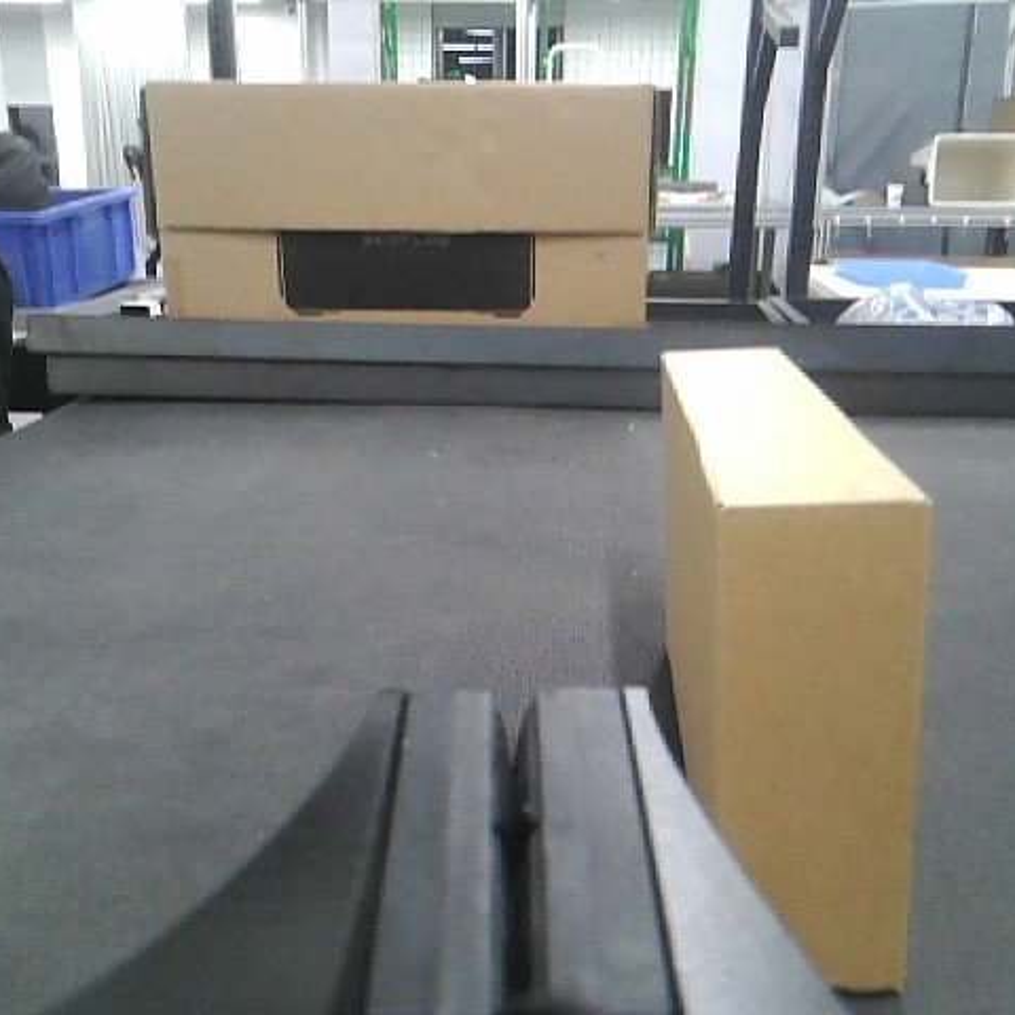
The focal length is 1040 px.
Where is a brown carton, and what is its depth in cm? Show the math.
Location: (402, 201)
Opposite edges: (158, 201), (653, 204)
Span in pixels = sqrt((653 - 158)^2 + (204 - 201)^2) = 495 px
Real span ≈ 46.1 cm
Depth = focal length * real span / span in pixels = 1040 * 46.1 / 495 = 96.9 cm
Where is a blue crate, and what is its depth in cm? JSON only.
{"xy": [56, 235], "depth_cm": 160.6}
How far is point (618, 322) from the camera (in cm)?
101.0
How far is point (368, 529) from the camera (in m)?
0.684
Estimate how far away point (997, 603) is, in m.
0.576
